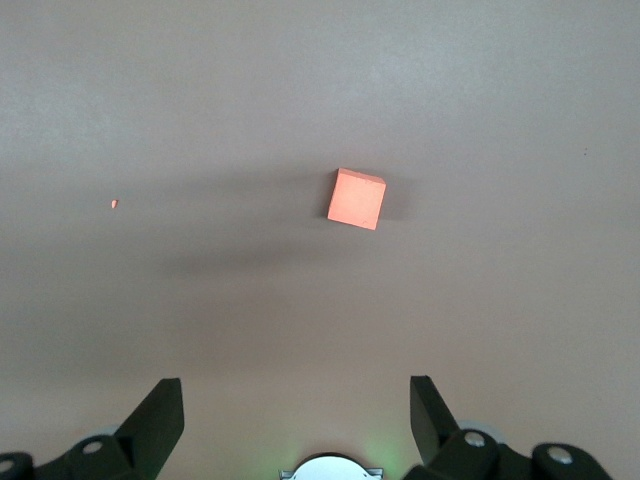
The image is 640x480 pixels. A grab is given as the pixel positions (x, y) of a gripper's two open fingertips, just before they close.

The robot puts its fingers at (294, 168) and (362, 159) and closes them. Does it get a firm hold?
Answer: No

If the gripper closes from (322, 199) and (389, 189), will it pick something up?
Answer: Yes

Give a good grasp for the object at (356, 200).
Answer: [[325, 189], [385, 204]]

